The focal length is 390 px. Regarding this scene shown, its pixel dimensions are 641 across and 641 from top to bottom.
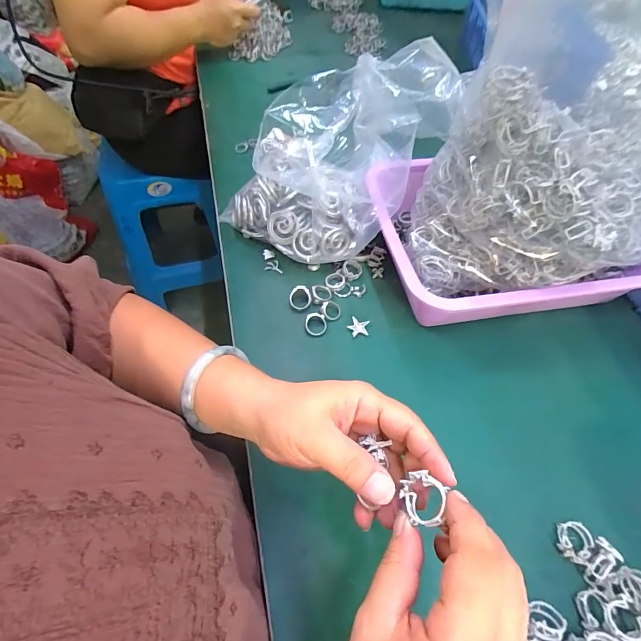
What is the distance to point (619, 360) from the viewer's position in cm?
41.9

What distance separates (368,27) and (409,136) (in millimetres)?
441

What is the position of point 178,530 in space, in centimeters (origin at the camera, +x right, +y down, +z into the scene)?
(-7.4, 10.9, 19.9)

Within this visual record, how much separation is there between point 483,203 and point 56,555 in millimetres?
347

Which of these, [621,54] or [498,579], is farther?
[621,54]

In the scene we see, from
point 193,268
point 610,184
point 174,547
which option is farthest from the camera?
point 193,268

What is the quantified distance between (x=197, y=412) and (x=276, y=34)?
2.698 feet

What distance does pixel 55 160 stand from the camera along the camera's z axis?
1329mm

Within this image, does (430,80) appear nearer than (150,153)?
Yes

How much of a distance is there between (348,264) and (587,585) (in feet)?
1.19

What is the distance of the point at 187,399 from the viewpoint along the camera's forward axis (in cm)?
27.5

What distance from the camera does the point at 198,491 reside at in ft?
0.73

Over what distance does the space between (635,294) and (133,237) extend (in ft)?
3.46

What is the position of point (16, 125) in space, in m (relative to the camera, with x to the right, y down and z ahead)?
(-0.988, -0.634, 1.246)

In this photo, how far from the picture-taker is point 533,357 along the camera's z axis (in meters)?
0.41

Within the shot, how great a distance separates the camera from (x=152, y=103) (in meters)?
0.77

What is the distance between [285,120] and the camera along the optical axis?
13.90 inches

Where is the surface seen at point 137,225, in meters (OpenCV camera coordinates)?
(-0.480, -0.247, 1.007)

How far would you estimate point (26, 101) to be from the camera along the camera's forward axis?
49.27 inches

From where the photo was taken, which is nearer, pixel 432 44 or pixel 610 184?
pixel 610 184

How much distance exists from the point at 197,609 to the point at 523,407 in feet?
1.08

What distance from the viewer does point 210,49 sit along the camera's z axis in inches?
29.46

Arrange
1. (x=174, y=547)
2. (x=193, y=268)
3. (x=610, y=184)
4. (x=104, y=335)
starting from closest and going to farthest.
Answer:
(x=174, y=547) → (x=104, y=335) → (x=610, y=184) → (x=193, y=268)
